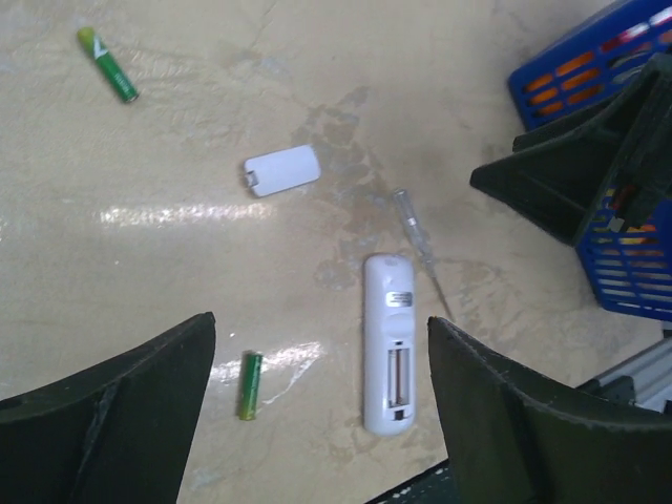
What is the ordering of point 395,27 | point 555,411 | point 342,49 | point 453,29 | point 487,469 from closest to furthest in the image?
1. point 555,411
2. point 487,469
3. point 342,49
4. point 395,27
5. point 453,29

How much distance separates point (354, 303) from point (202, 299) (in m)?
0.119

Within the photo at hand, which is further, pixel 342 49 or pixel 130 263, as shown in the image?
pixel 342 49

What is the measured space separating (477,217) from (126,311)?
0.324 meters

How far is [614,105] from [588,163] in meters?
0.036

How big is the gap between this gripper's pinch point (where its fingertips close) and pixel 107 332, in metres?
0.157

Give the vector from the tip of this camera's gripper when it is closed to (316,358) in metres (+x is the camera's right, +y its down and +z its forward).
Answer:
(-0.012, 0.053, 0.160)

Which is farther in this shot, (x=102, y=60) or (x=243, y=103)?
(x=243, y=103)

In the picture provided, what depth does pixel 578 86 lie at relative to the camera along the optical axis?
1.300 ft

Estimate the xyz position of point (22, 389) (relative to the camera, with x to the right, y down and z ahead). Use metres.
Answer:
(-0.169, 0.071, 0.214)

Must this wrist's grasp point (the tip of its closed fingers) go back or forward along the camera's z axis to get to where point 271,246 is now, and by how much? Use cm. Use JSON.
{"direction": "forward", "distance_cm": 14.5}

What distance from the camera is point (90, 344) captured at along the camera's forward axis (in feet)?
0.758

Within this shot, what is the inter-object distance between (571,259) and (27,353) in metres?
0.541

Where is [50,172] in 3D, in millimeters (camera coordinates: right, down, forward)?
(-163, -46, 225)

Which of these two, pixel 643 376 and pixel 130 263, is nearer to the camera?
pixel 130 263

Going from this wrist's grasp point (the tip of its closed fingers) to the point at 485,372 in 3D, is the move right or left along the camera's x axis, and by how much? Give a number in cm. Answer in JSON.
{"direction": "right", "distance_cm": 4.0}

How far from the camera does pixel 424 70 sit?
1.269 ft

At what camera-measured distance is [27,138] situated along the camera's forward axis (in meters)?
0.221

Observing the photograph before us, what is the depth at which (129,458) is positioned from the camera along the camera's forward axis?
87 millimetres

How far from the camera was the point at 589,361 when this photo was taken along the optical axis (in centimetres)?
51.7

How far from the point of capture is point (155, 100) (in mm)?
257

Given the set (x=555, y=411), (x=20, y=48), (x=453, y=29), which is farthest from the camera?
(x=453, y=29)

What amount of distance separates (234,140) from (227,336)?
13.5cm

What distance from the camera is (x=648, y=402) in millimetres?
581

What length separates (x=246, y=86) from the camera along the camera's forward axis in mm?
290

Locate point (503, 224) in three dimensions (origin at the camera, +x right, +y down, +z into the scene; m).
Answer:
(0.172, -0.033, 0.437)

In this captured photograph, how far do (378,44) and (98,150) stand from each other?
0.808ft
